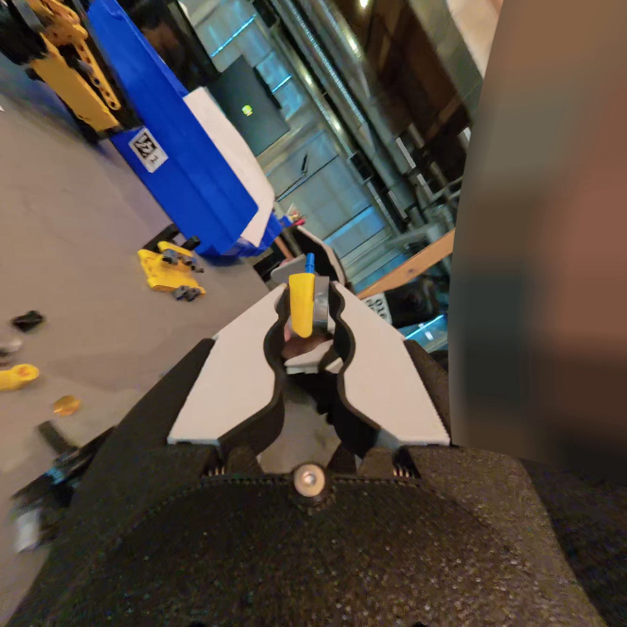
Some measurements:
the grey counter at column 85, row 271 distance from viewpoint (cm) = 17.0
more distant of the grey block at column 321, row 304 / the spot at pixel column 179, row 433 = grey block at column 321, row 304
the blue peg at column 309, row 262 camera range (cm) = 16.1
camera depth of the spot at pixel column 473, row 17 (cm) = 189.4
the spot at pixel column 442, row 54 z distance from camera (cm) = 215.5
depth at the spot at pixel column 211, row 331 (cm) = 26.3
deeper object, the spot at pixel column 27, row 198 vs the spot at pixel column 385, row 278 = spot at pixel column 385, row 278
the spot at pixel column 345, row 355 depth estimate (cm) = 10.3
